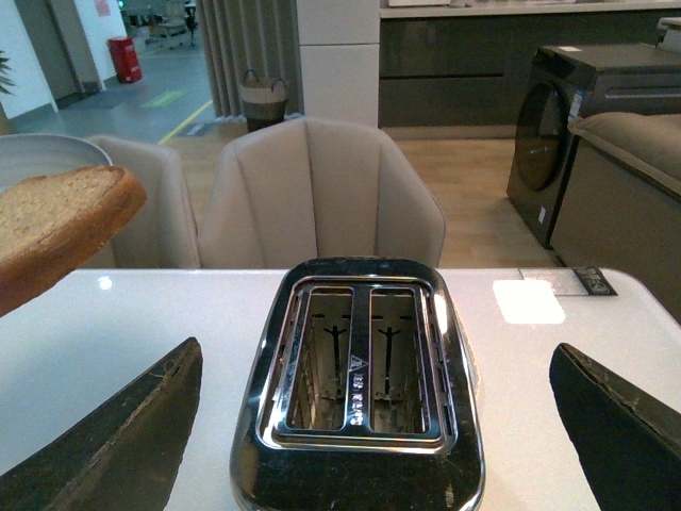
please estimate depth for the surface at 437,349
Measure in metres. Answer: Roughly 0.265 m from the viewpoint.
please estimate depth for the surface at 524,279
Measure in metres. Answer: Roughly 0.655 m from the viewpoint.
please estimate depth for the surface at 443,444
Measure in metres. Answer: Roughly 0.213 m from the viewpoint.
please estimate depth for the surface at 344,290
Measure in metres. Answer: Roughly 0.324 m from the viewpoint.
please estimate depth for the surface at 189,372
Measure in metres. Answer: Roughly 0.091 m from the viewpoint.
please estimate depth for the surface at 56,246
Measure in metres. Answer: Roughly 0.197 m from the viewpoint.
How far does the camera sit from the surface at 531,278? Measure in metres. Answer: Around 0.656 m.
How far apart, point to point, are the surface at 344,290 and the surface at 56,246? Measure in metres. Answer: 0.188 m or so.
